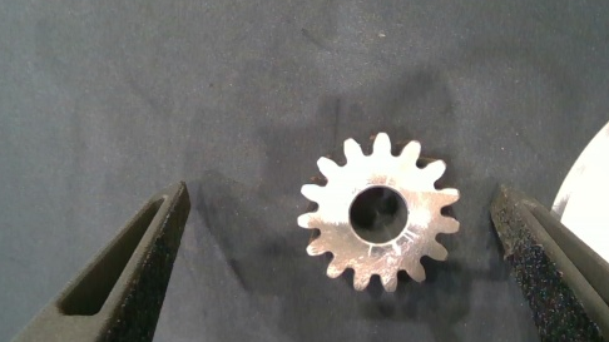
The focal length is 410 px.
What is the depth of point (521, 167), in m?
0.126
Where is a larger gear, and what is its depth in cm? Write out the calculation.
Pixel: (379, 186)
Edge pixels: (376, 273), (382, 133)
Apparent size = √((382 − 376)² + (273 − 133)²) = 140 px
True size ≈ 4.2 cm
Distance = focal length × true size / apparent size = 410 × 4.2 / 140 = 12.3 cm
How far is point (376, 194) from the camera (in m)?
0.125
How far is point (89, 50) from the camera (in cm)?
13.0
